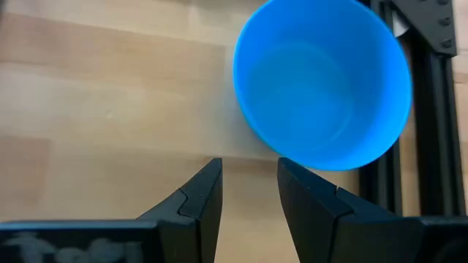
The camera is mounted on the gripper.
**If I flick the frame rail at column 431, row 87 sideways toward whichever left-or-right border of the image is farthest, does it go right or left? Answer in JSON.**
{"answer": "left"}

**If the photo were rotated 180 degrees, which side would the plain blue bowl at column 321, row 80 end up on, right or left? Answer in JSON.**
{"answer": "left"}

